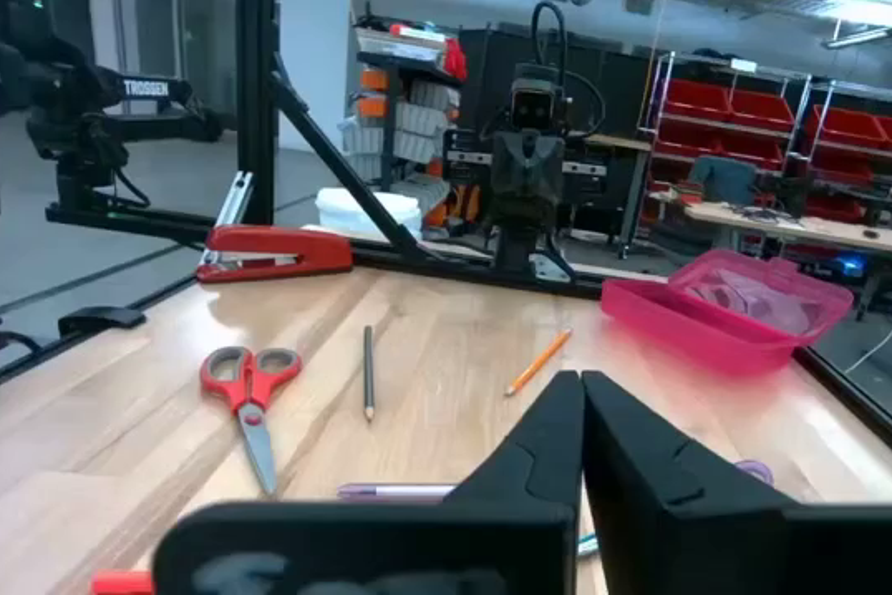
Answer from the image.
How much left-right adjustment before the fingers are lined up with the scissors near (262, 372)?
Approximately 8.7 inches to the left.
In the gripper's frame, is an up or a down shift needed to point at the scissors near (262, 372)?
Go down.
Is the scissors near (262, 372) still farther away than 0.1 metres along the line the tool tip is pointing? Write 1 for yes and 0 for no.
1
